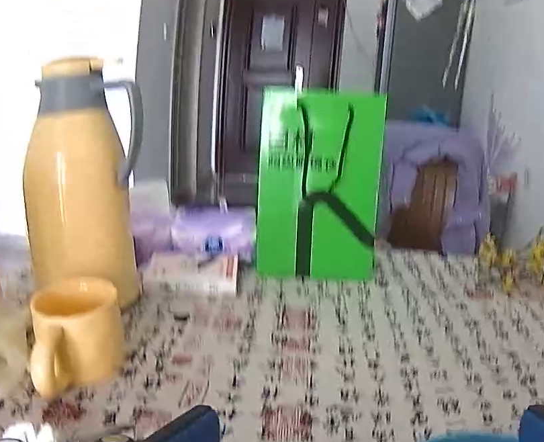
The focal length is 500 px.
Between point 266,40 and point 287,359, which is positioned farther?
point 266,40

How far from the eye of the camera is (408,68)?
3150 millimetres

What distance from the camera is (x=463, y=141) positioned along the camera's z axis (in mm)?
1337

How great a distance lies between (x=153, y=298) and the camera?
66.9 centimetres

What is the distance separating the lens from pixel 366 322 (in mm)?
611

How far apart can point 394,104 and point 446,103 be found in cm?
34.9

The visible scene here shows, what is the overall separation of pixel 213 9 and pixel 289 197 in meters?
4.34

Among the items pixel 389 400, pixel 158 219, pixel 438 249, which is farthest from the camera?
pixel 438 249

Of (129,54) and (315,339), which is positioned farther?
(129,54)

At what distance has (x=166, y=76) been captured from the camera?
11.398ft

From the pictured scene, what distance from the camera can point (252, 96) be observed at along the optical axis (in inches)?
198.88

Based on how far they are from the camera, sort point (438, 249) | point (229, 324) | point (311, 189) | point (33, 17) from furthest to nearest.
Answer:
point (33, 17) > point (438, 249) > point (311, 189) > point (229, 324)

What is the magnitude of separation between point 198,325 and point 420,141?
38.77 inches

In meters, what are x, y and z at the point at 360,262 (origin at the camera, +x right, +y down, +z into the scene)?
(0.131, 0.061, 0.737)

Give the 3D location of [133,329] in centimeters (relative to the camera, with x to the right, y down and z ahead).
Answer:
(-17.0, 12.5, 58.4)

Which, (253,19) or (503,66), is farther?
(253,19)

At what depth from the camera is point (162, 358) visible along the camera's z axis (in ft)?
1.72

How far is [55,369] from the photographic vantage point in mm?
446

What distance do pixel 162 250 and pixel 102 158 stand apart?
0.23 m

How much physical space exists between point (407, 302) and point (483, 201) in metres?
0.79

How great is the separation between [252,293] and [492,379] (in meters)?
0.34

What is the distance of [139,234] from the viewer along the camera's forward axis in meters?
0.76

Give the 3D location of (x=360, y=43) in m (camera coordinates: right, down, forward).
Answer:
(0.821, -1.785, 4.759)
